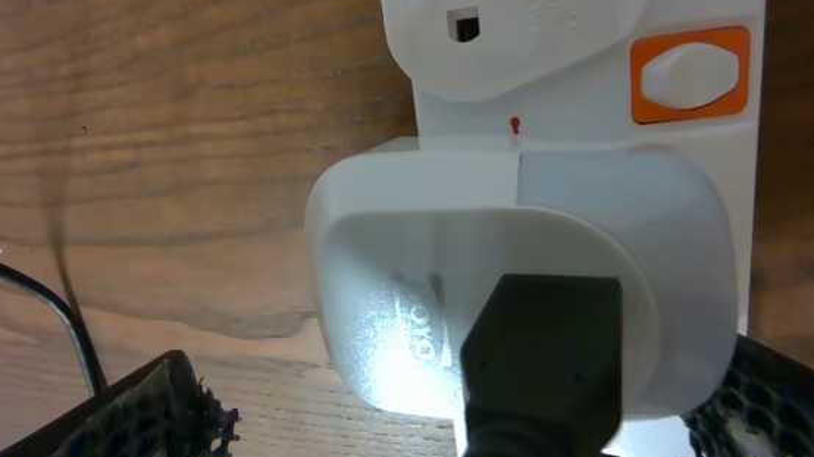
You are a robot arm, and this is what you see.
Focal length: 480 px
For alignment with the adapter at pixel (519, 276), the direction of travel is right.
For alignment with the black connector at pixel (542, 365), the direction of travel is right.
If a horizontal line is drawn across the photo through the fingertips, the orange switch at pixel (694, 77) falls above it.
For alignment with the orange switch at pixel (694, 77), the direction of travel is right.
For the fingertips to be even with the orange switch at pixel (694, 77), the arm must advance 0.6 in.
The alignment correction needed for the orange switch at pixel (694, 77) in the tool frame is 2.0 in right and 2.2 in up.
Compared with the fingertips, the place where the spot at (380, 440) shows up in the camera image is lower.
